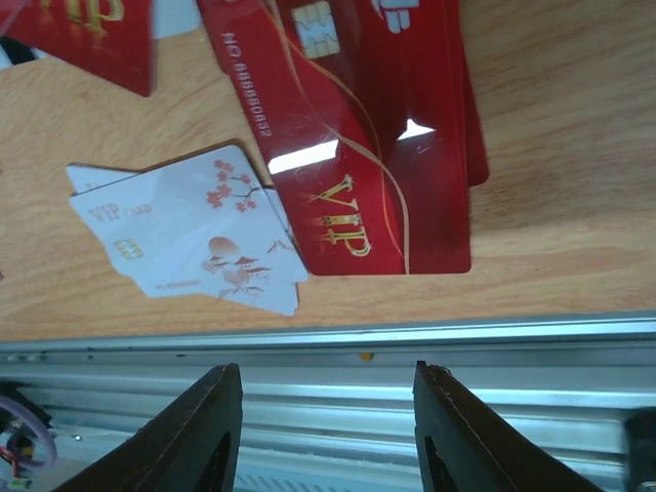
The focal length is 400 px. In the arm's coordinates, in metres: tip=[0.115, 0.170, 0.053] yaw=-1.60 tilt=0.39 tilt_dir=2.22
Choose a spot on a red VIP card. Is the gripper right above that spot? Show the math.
Red VIP card: pixel (104, 36)
Where the gripper would land: (372, 259)
Error right in the image ≈ -0.079 m
Error up in the image ≈ 0.062 m
Image right, in the arm's axes = (cos(yaw), sin(yaw)) = (cos(-1.60), sin(-1.60)) = (-0.029, -1.000)
Image up, in the arm's axes = (-sin(yaw), cos(yaw)) = (1.000, -0.029)
Move = error right · image right + error up · image up = -0.079 · (-0.029, -1.000) + 0.062 · (1.000, -0.029) = (0.064, 0.077) m
Target = tip + move = (0.115, 0.170) + (0.064, 0.077) = (0.179, 0.247) m
Length of the move = √(0.064² + 0.077²) = 0.100 m
Lined up (within 0.02 m)? 0.100 ≥ 0.02, so no
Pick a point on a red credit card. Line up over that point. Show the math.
Red credit card: pixel (359, 127)
Where the gripper would land: (372, 259)
Error right in the image ≈ -0.007 m
Error up in the image ≈ 0.044 m
Image right, in the arm's axes = (cos(yaw), sin(yaw)) = (cos(-1.60), sin(-1.60)) = (-0.029, -1.000)
Image up, in the arm's axes = (-sin(yaw), cos(yaw)) = (1.000, -0.029)
Move = error right · image right + error up · image up = -0.007 · (-0.029, -1.000) + 0.044 · (1.000, -0.029) = (0.044, 0.006) m
Target = tip + move = (0.115, 0.170) + (0.044, 0.006) = (0.159, 0.176) m
Length of the move = √(0.044² + 0.006²) = 0.044 m
Lined up before moving (within 0.02 m)? 0.044 ≥ 0.02, so no
